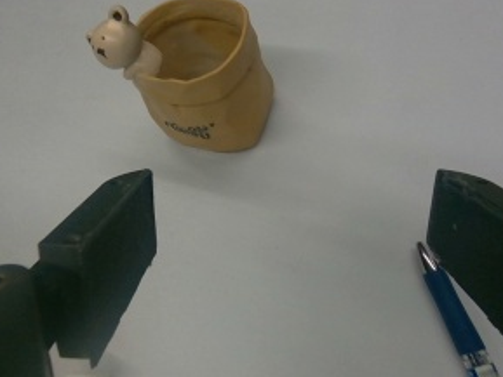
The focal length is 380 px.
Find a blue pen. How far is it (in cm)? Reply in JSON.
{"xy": [451, 313], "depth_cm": 17.5}
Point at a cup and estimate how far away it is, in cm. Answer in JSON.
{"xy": [206, 77], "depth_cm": 19.2}
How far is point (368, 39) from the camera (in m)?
0.274
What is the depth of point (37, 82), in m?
0.351
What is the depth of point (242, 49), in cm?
19.8
